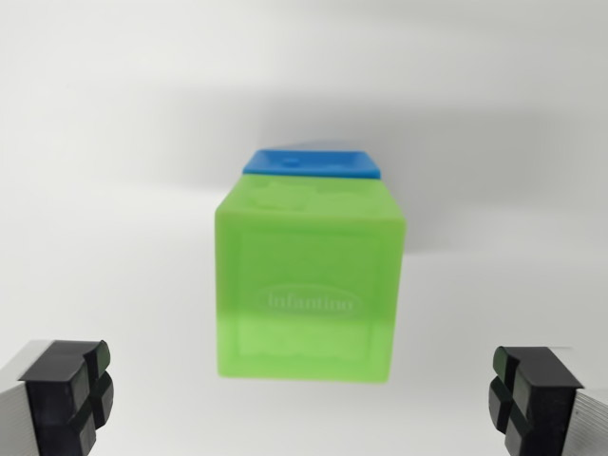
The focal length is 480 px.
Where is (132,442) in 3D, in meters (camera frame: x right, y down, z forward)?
(-0.105, 0.124, 0.283)

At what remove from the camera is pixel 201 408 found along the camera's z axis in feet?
0.906

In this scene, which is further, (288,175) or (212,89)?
(212,89)

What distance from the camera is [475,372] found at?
0.267m

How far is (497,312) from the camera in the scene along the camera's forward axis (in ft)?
0.841

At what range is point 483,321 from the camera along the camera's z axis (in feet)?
0.847

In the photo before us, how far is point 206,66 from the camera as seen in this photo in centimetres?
22.2

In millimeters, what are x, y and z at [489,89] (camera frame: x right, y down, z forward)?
(82, -65, 223)

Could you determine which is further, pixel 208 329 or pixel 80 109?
pixel 208 329

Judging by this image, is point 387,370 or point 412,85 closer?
point 387,370

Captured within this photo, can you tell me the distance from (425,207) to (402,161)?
0.026m

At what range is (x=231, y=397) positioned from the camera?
27.4 centimetres

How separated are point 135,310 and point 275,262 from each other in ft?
0.494

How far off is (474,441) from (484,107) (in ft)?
0.616

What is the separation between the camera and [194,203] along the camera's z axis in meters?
0.241

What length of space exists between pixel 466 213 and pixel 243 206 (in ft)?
0.458

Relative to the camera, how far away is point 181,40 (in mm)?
219

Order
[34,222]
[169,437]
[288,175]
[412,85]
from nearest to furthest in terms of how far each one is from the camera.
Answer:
[288,175]
[412,85]
[34,222]
[169,437]

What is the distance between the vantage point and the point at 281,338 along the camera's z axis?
145 millimetres

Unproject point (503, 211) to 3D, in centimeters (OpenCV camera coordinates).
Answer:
(9.5, -0.9, 24.0)

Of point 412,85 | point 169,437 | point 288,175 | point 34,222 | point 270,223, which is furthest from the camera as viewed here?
point 169,437

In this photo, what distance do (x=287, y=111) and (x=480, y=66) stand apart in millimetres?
90

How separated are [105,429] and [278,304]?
200mm
